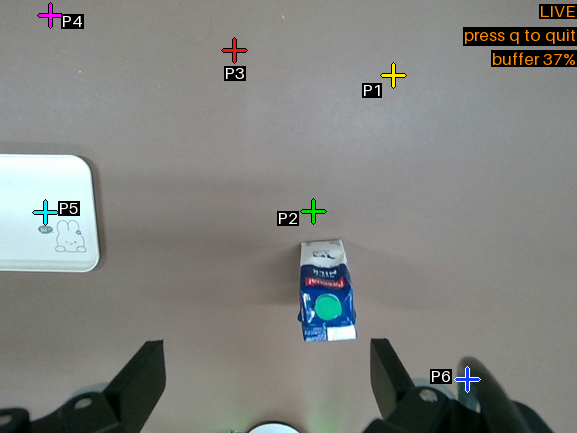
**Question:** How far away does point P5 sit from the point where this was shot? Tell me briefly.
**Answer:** Roughly 63.4 cm from the viewpoint.

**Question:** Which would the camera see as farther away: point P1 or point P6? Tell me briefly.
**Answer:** Probably point P1.

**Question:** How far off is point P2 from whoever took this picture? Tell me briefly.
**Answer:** Roughly 63.1 cm from the viewpoint.

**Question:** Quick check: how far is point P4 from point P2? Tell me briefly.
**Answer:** Looks like 54.8 cm.

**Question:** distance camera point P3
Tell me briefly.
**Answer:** 57.7 cm, roughly.

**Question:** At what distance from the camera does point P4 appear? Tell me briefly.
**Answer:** Close to 57.4 cm.

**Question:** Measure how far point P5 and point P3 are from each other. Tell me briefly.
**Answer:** 45.1 cm

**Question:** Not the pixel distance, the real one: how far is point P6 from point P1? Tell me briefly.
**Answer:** Straight line: 54.2 cm.

